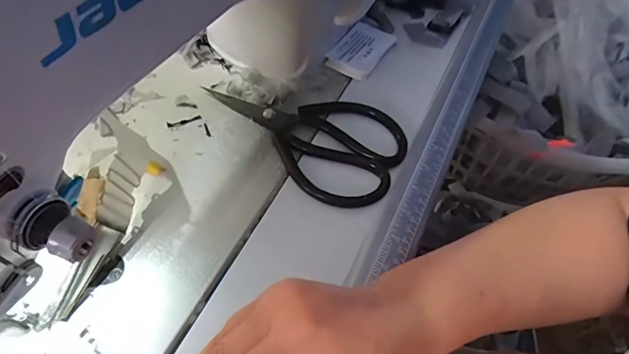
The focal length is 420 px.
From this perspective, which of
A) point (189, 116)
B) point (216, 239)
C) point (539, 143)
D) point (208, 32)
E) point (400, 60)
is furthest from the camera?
point (539, 143)

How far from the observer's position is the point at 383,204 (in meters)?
0.336

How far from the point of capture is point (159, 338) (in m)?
0.276

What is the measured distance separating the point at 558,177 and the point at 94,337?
0.610 m

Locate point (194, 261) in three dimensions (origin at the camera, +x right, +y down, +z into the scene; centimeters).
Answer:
(-8.6, 6.1, 30.6)

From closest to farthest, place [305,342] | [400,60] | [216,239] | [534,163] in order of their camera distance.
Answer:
[305,342] → [216,239] → [400,60] → [534,163]

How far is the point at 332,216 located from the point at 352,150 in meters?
0.064

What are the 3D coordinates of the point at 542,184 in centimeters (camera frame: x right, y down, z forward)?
(34.6, 1.2, 64.6)

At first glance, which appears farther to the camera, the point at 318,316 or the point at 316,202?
the point at 316,202

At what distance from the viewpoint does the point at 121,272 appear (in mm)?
299

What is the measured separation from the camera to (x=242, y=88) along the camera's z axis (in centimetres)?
40.5

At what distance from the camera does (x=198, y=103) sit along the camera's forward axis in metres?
0.387

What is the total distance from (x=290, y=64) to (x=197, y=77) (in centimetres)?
9.1

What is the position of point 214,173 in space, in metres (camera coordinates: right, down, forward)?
(-0.082, -0.003, 0.348)

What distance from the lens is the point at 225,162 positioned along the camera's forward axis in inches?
13.99

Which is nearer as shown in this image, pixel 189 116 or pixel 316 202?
pixel 316 202

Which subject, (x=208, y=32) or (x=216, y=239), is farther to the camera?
(x=208, y=32)

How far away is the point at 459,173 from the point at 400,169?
1.366ft

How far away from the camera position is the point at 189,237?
12.43 inches

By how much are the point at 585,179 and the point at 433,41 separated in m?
0.340

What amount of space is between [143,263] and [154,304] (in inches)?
1.25

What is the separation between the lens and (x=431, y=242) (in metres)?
0.652

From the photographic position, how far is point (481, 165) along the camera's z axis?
664 millimetres
